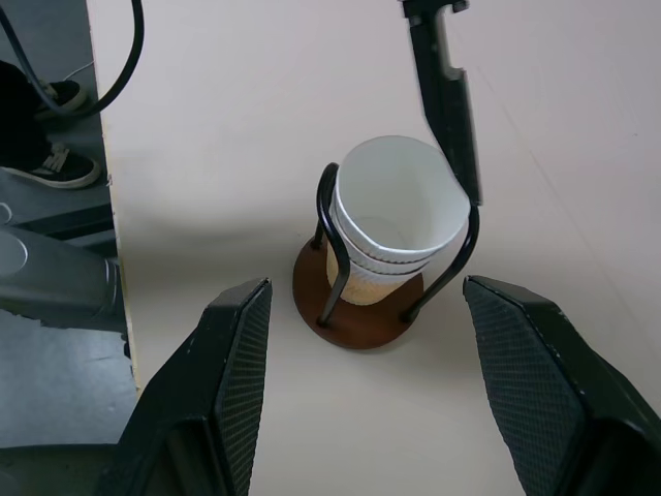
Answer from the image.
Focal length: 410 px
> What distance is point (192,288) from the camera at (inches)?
12.7 inches
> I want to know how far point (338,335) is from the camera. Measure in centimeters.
31.4 centimeters
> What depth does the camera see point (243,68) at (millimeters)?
418 millimeters
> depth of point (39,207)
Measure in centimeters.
110.5 centimeters
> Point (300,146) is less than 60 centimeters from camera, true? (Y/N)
Y
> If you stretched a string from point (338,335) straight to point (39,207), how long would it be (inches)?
44.6 inches
